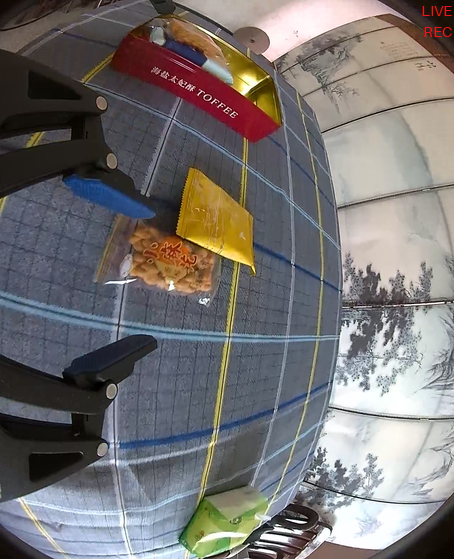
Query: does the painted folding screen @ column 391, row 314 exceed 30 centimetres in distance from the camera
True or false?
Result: true
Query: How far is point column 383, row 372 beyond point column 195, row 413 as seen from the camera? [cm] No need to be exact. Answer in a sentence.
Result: Measured from the camera, point column 383, row 372 sits behind point column 195, row 413 by 43 centimetres.
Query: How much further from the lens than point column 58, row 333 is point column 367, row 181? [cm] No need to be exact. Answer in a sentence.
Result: The front-to-back separation from point column 58, row 333 back to point column 367, row 181 is 65 centimetres.
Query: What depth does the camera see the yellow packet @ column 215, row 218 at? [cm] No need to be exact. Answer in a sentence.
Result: The camera sees the yellow packet @ column 215, row 218 at a depth of 17 centimetres.
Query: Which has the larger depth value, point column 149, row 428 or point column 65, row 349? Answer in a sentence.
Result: Of the two, point column 149, row 428 and point column 65, row 349, the farther is point column 149, row 428.
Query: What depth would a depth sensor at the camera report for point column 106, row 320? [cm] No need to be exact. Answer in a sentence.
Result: Along the camera's viewing axis, point column 106, row 320 is 14 centimetres out.
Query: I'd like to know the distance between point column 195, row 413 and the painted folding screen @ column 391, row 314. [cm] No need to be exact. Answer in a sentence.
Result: The distance from point column 195, row 413 to the painted folding screen @ column 391, row 314 is 84 centimetres.
